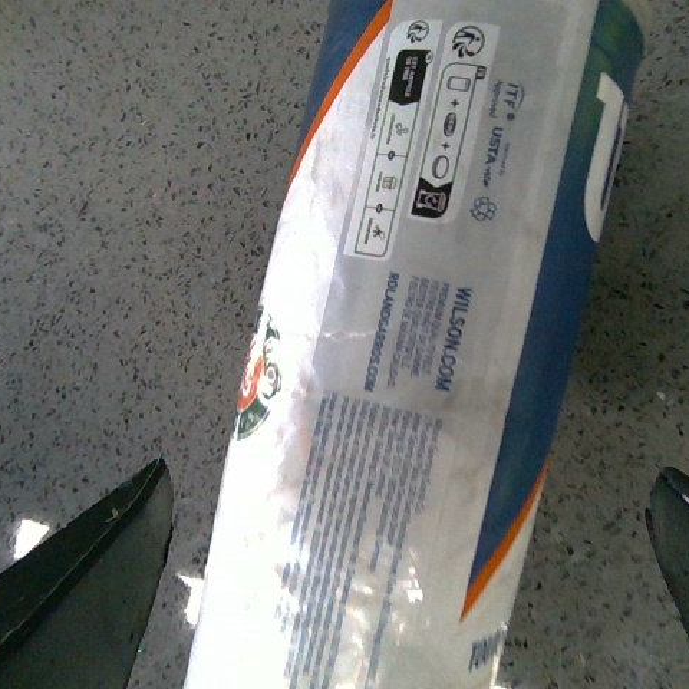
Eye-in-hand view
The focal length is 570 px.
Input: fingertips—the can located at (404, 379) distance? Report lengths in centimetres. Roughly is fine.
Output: Around 2 centimetres, I'd say.
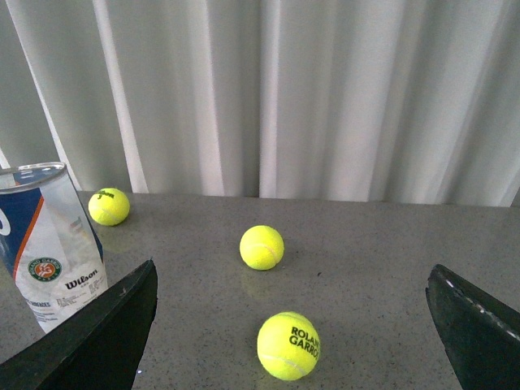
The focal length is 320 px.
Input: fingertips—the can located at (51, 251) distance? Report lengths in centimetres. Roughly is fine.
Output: Around 28 centimetres, I'd say.
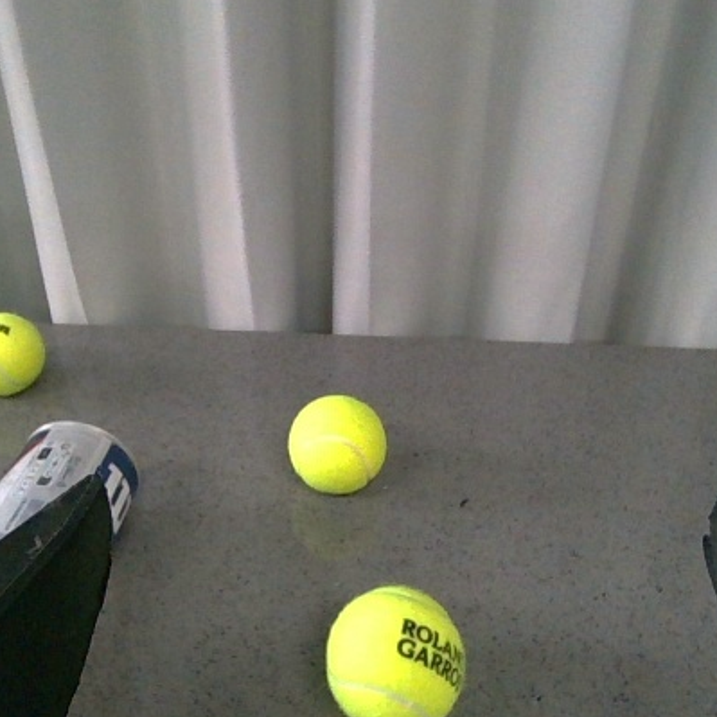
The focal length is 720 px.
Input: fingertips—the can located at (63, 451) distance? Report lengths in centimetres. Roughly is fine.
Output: Around 37 centimetres, I'd say.
